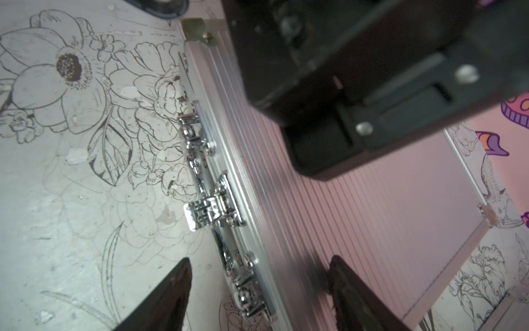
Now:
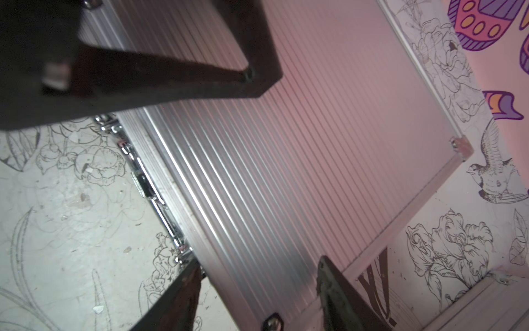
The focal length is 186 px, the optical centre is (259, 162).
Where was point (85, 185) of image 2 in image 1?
[170, 201]
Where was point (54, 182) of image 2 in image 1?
[143, 198]
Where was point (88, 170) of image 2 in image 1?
[173, 186]
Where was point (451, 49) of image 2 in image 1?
hidden
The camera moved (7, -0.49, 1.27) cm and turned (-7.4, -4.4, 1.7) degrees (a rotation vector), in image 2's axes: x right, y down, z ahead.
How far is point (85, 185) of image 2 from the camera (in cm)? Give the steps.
Same point in image 1: (170, 201)
Lens distortion: small
Corrected for the turn = (170, 201) rotated by (7.4, 4.4, -1.7) degrees = (189, 178)
Shift in x = 189 - 85 = 104 px
Pixels from centre = 189 - 259 = -70 px
Depth = (focal length * move right - pixels from centre * move ahead) / shift = (186 * 7 - (-70) * 1.27) / 104 = (1302 - (-88.9)) / 104 = 1390.9 / 104 = 13.4 cm
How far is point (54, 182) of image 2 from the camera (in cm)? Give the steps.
Same point in image 1: (143, 198)
Lens distortion: small
Corrected for the turn = (143, 198) rotated by (7.4, 4.4, -1.7) degrees = (164, 176)
Shift in x = 164 - 54 = 110 px
Pixels from centre = 164 - 259 = -95 px
Depth = (focal length * move right - pixels from centre * move ahead) / shift = (186 * 7 - (-95) * 1.27) / 110 = (1302 - (-120.65)) / 110 = 1422.65 / 110 = 12.9 cm
